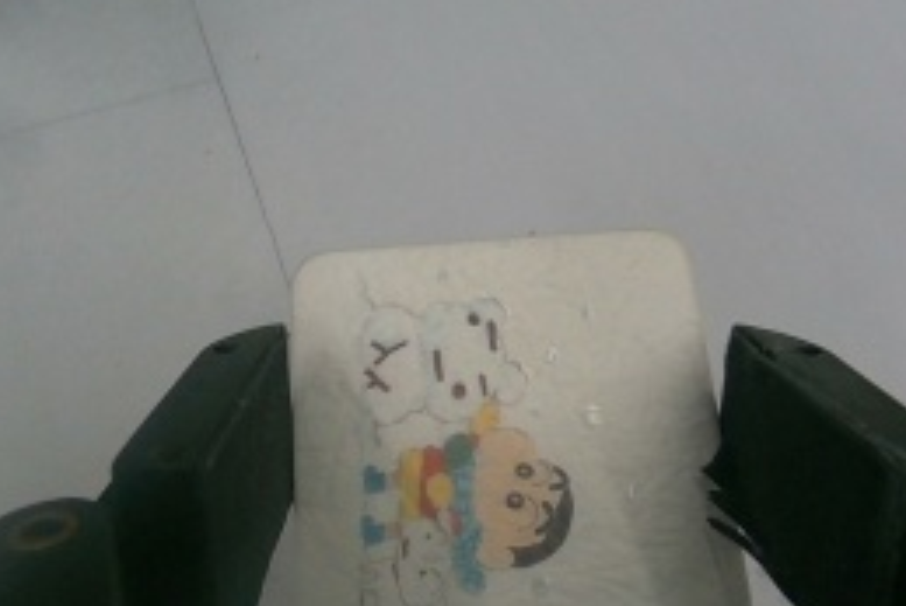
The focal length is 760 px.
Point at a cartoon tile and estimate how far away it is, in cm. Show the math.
Position in the image: (505, 387)
Opposite edges: (300, 468), (715, 436)
Size in the image = √((715 − 300)² + (468 − 436)²) = 416 px
Real size ≈ 4.8 cm
Depth = focal length × real size / size in the image = 760 × 4.8 / 416 = 8.8 cm
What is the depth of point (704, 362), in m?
0.090
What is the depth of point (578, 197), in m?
0.179
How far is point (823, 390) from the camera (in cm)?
7.5
